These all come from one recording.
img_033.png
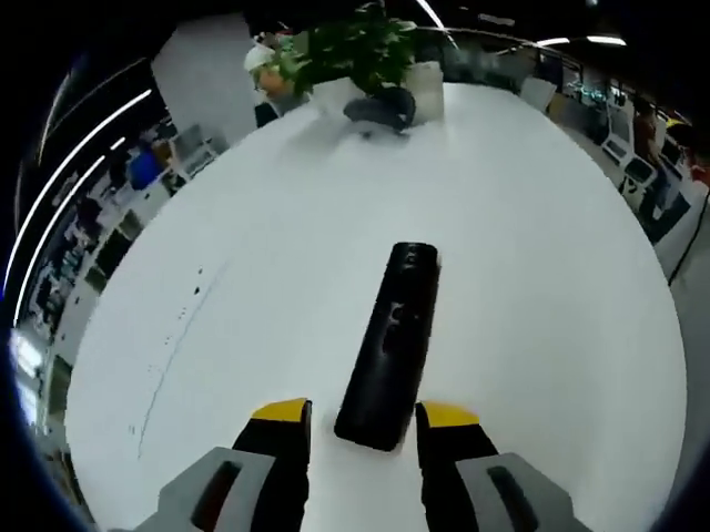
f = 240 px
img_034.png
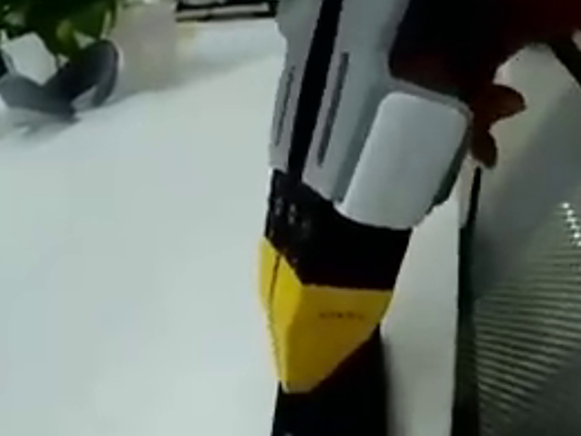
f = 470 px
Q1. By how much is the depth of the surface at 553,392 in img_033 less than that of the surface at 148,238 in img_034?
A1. 6.4 in

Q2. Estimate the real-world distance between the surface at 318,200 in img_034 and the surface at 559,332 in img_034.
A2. ~4.9 in

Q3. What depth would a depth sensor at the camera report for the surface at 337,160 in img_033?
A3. ~13.6 in

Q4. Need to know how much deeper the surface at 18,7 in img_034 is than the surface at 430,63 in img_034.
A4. ~17.2 in

